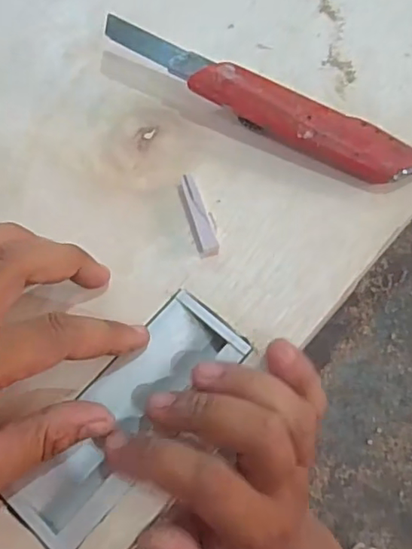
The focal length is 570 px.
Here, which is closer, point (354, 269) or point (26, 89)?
point (354, 269)

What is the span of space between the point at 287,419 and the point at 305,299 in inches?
2.53

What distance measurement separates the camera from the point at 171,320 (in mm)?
286

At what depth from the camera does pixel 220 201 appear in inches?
12.26

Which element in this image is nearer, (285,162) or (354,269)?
(354,269)

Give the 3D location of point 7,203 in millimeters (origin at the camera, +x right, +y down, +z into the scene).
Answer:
(-112, -40, 316)

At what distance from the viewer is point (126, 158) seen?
1.065ft

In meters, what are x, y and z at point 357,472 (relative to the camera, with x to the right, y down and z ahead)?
(0.208, 0.273, 0.780)

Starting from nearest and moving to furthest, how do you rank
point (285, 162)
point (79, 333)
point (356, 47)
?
point (79, 333)
point (285, 162)
point (356, 47)

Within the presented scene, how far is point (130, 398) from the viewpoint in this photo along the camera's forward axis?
10.79 inches

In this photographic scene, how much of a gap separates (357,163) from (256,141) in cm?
5.9

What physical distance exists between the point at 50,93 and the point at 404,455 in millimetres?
682

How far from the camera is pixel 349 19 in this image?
0.363 metres

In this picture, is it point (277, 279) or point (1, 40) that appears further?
point (1, 40)

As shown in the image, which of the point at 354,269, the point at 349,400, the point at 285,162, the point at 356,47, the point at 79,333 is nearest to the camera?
the point at 79,333

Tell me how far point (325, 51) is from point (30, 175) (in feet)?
0.641

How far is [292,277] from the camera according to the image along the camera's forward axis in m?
0.291

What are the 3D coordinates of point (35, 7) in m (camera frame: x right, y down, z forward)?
(-0.115, -0.180, 0.379)

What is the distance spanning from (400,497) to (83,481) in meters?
0.629

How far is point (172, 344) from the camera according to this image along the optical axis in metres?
0.284

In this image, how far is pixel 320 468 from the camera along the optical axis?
0.785 m

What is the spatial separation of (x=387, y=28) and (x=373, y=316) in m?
0.578

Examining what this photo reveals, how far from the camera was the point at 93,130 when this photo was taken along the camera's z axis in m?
0.333
